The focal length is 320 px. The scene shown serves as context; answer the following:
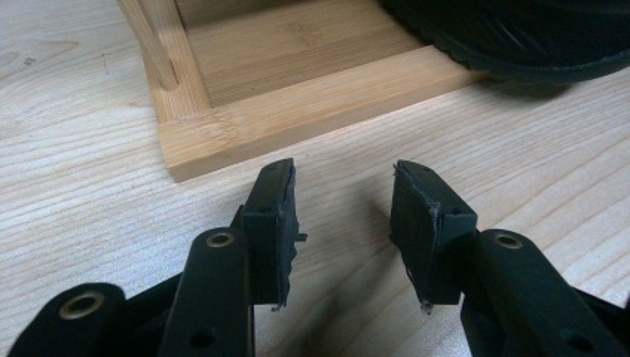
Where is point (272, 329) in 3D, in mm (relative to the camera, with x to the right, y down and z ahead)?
(-12, 44, 92)

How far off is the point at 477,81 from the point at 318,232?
0.100 metres

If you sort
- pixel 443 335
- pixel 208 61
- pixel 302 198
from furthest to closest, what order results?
pixel 208 61 > pixel 302 198 > pixel 443 335

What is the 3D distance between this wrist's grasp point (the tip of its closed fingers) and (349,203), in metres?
0.003

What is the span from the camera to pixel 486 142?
0.419ft

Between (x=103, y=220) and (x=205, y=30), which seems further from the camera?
(x=205, y=30)

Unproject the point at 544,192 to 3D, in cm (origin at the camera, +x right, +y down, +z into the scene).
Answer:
(8.5, 0.5, 11.7)

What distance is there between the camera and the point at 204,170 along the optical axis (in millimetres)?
115

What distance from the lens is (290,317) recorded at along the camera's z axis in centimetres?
9.4

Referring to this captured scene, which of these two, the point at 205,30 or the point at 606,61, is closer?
the point at 606,61

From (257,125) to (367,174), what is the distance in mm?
44

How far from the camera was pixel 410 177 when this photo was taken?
0.272ft

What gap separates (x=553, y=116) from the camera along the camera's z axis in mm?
135

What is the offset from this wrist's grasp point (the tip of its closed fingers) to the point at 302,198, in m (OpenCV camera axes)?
(-0.015, 0.001, 0.001)

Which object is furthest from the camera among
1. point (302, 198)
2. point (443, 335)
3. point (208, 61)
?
point (208, 61)

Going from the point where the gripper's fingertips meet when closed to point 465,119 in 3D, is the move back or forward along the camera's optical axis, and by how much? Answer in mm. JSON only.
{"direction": "forward", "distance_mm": 21}

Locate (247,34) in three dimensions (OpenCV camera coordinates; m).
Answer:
(-0.031, -0.067, 0.149)

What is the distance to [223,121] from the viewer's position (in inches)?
4.62

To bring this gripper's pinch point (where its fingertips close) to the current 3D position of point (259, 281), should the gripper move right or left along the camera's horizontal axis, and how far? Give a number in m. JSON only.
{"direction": "left", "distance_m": 0.023}

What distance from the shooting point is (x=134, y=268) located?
10.0 cm

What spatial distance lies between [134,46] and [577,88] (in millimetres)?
205

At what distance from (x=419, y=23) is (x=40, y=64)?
0.171m

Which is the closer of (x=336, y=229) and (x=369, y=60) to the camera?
(x=336, y=229)

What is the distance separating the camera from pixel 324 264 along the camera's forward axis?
0.335ft

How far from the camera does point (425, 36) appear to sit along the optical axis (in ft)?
0.463

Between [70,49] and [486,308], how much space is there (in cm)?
19.2

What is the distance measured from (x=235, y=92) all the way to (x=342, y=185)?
0.190 ft
